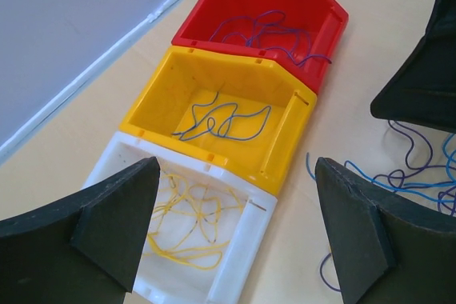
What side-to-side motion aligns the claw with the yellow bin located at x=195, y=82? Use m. Close to 0.064m left.
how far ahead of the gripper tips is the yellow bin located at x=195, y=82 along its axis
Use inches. 9.0in or so.
